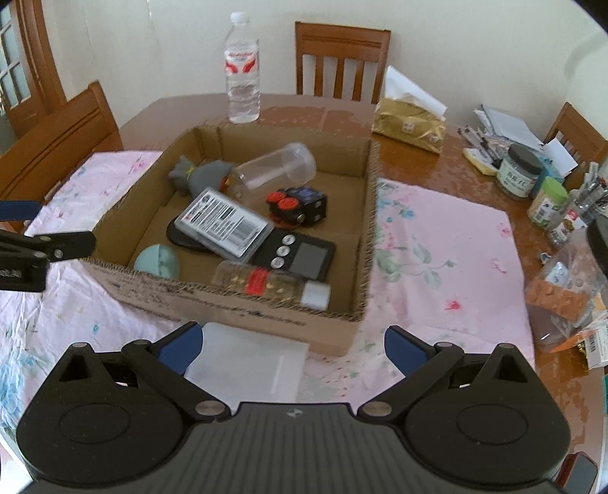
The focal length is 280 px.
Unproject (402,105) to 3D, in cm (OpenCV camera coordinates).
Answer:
(19.0, -27.5, 42.2)

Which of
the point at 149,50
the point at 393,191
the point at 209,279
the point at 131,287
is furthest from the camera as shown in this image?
the point at 149,50

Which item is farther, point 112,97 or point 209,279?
point 112,97

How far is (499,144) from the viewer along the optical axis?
462mm

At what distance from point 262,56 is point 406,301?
48.81 inches

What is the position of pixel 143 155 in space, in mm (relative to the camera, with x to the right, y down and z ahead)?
(-269, -187, 425)

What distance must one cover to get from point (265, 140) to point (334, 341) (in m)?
0.274

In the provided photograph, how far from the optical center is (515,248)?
30.4 centimetres

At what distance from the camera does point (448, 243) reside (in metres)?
0.308

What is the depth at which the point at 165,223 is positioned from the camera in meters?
0.306

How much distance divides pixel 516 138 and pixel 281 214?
106.3 cm

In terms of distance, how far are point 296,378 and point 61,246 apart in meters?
0.177

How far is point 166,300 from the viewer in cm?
21.1

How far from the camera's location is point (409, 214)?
33.6cm

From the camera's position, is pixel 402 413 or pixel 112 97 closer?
pixel 402 413

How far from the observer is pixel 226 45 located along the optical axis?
372mm

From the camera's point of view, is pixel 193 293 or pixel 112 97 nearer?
pixel 193 293

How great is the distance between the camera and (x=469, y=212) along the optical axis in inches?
13.48

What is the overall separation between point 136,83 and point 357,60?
1.181 m

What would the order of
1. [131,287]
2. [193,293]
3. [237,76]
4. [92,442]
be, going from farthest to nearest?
[237,76], [131,287], [193,293], [92,442]

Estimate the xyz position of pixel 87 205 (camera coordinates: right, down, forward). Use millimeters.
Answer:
(-332, -88, 356)

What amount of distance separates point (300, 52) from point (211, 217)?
1.054 metres

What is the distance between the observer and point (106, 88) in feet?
3.928
